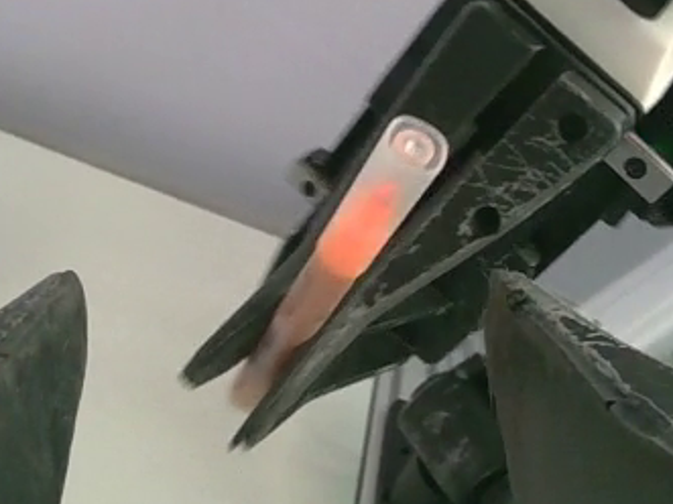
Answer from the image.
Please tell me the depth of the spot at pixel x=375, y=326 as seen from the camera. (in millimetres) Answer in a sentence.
The distance between the lens and the spot at pixel x=375, y=326 is 241 mm.

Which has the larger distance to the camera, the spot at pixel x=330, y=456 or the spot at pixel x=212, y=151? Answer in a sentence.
Of the pair the spot at pixel x=330, y=456 and the spot at pixel x=212, y=151, the one farther out is the spot at pixel x=212, y=151.

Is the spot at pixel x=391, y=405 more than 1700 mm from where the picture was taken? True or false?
false

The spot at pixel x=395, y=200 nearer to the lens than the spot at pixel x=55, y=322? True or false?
false

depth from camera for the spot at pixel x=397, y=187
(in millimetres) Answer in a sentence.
The spot at pixel x=397, y=187 lies at roughly 217 mm from the camera.

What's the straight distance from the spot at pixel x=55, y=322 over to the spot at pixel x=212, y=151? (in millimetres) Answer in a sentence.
distance from the spot at pixel x=55, y=322 to the spot at pixel x=212, y=151 is roughly 726 mm

